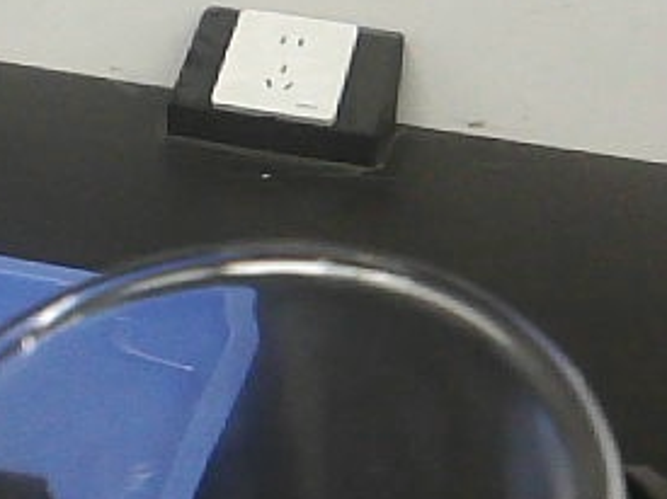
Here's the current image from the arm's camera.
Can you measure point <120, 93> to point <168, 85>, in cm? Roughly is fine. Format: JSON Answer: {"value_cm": 4}
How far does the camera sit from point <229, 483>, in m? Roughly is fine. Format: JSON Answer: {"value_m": 0.12}
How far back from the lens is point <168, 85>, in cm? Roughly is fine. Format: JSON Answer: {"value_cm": 91}
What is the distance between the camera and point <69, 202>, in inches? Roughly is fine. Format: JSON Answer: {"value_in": 28}
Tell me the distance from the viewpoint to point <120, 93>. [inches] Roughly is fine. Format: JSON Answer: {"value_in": 35}
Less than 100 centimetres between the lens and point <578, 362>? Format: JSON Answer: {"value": true}
